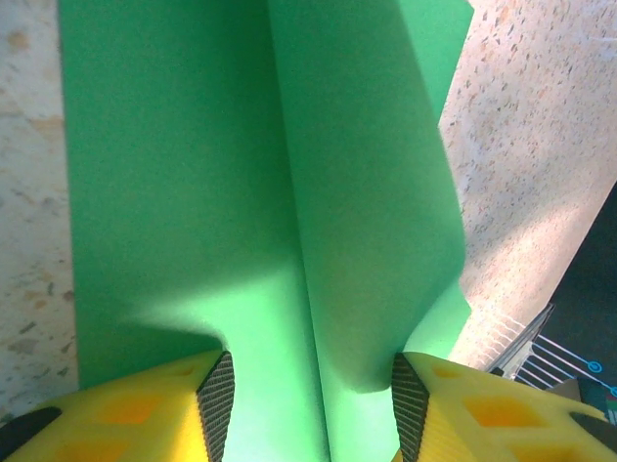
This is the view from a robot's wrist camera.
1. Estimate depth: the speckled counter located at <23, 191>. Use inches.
2 in.
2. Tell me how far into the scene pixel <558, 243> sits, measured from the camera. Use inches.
15 in.
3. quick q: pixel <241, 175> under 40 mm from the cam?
No.
